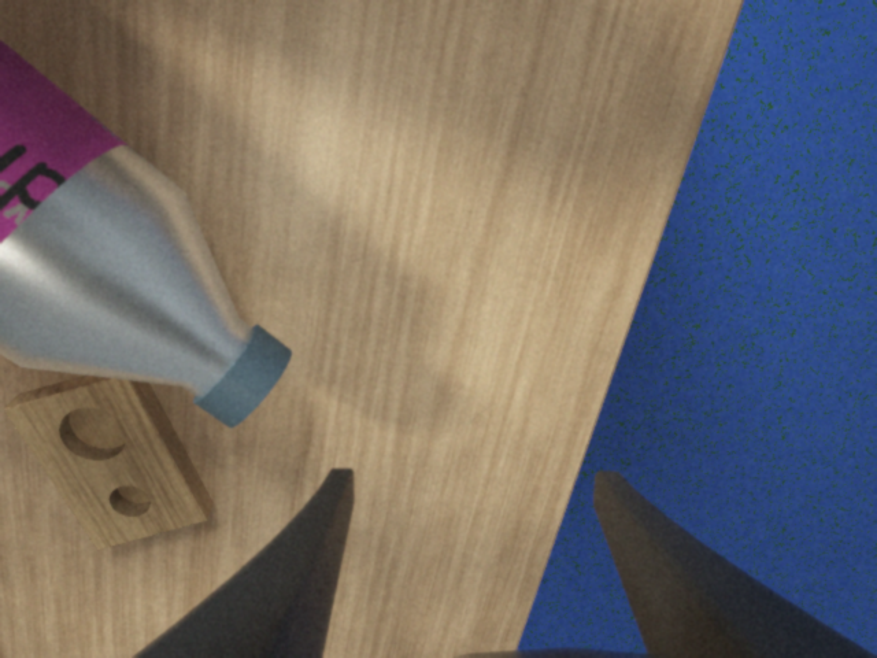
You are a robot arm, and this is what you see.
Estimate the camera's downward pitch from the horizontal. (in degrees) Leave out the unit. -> 65
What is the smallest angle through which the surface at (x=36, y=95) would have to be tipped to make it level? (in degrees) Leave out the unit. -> 78
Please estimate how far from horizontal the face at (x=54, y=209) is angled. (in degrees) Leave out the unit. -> 39
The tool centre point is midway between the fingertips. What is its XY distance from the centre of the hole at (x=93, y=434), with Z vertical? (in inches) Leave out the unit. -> 5.0
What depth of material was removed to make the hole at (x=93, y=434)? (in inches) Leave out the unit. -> 0.3
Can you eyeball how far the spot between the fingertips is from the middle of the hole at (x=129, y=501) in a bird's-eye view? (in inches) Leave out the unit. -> 5.1
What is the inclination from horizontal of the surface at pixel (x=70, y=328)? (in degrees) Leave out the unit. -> 28
